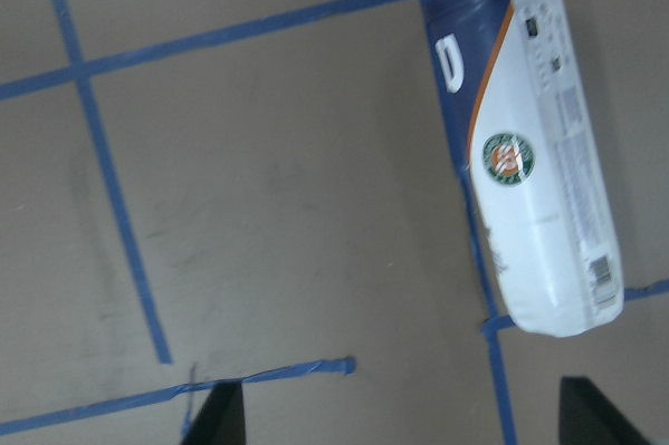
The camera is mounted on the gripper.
the can horizontal offset from tool tip:
0.077 m right
wrist cam up-down from the tool axis to the can:
0.084 m up
jaw tips to the can forward along the approach axis:
0.142 m
